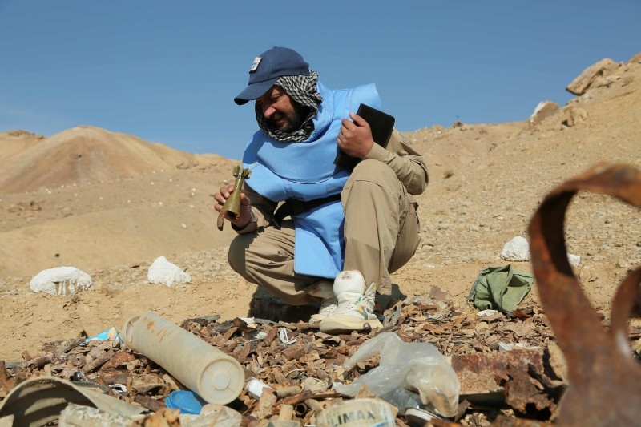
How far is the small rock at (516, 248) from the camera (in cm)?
552.0
